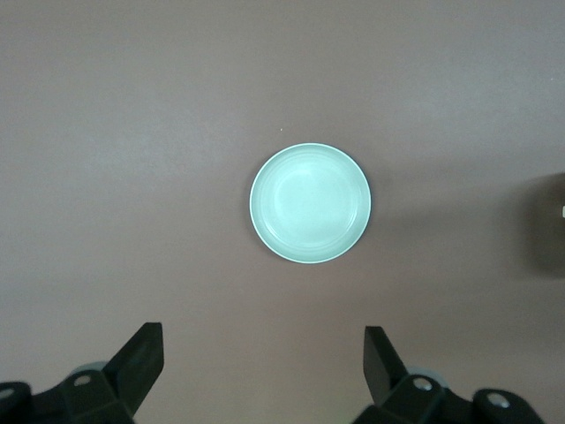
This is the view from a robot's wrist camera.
How broad is the green plate at (311, 194) (mm)?
184mm

